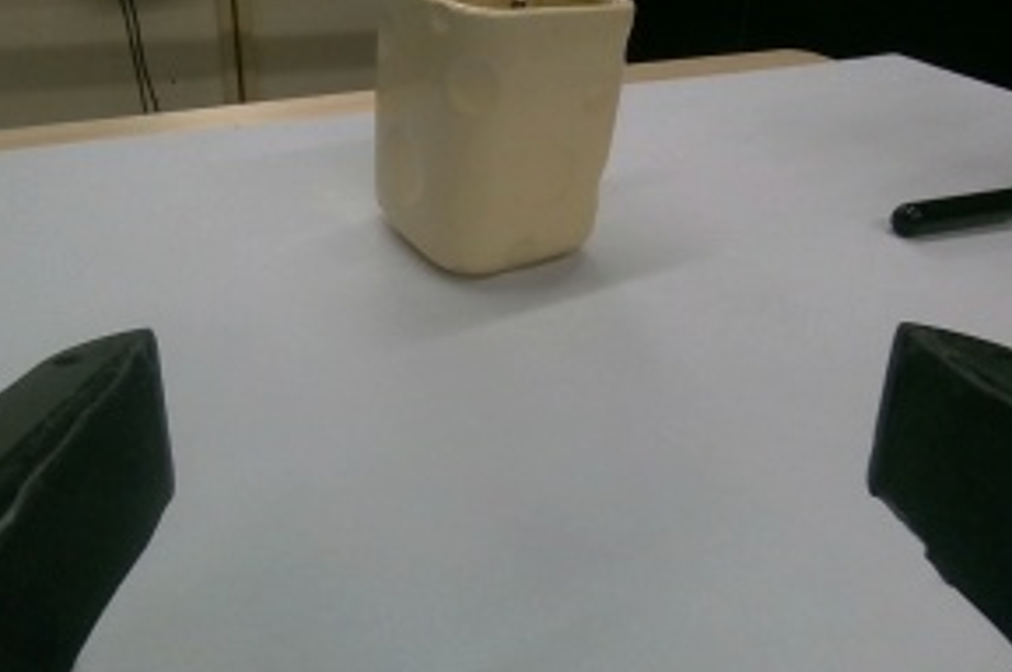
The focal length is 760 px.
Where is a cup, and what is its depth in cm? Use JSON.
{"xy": [498, 71], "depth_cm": 26.5}
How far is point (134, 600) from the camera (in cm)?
18.6
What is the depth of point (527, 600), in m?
0.19
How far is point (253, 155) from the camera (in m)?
0.41
